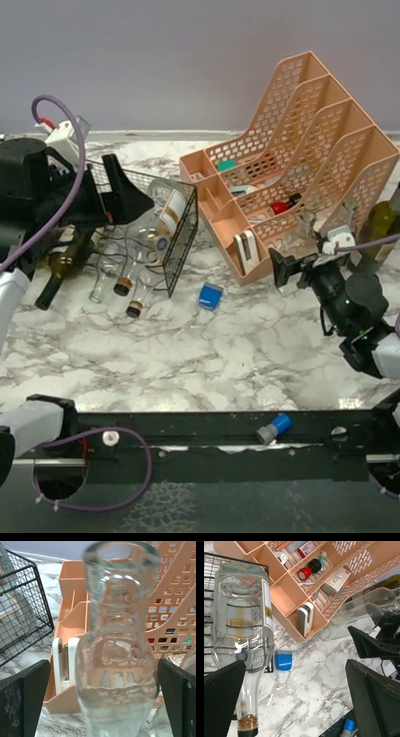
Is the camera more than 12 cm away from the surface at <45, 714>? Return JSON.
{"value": true}
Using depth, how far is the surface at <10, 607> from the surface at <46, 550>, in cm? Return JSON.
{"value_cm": 43.0}
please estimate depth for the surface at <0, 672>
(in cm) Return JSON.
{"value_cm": 33.9}
